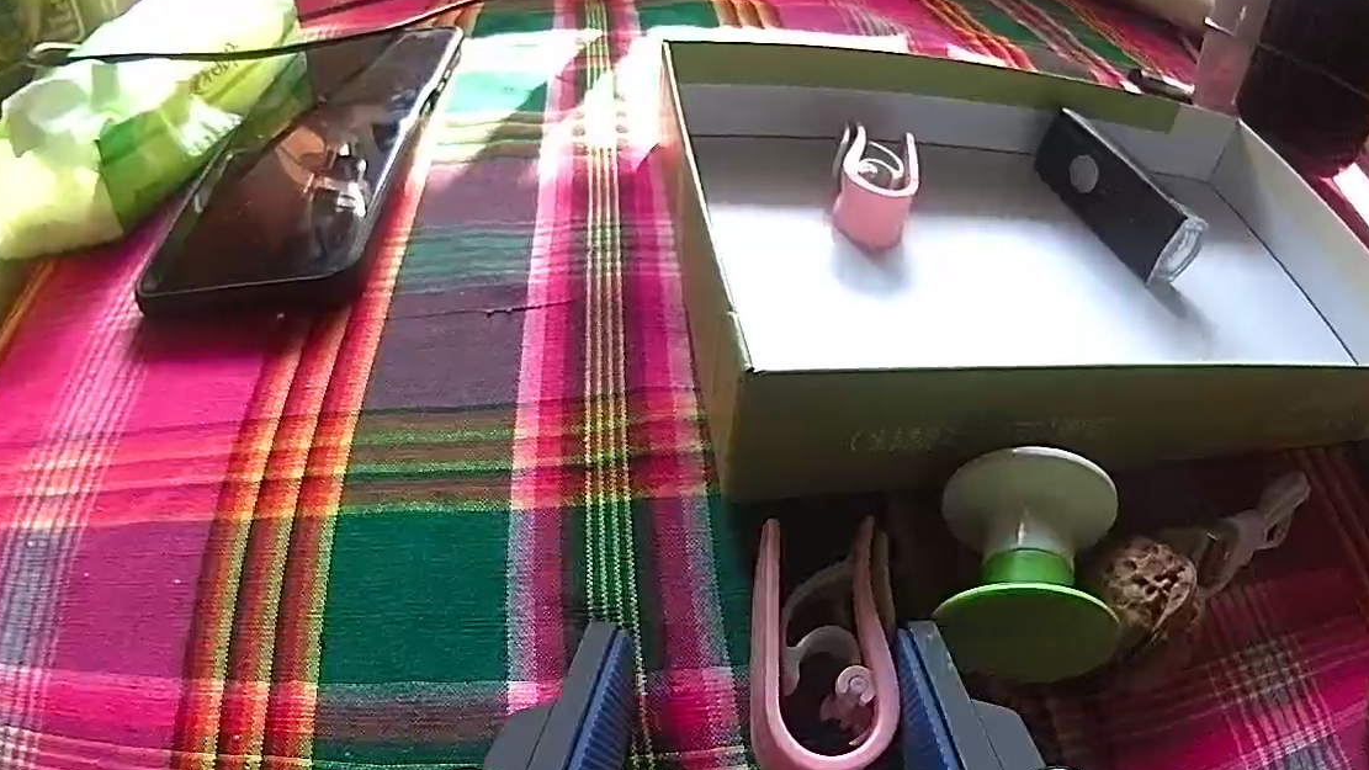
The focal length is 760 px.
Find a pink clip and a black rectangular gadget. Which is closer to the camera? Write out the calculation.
Pink clip: pixel (873, 176), depth ≈ 20.3 cm
Black rectangular gadget: pixel (277, 221), depth ≈ 17.9 cm
Compare the depths: 17.9 < 20.3
Closer: black rectangular gadget
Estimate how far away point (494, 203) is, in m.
0.204
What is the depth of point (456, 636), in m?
0.125
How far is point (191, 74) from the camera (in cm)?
18.5
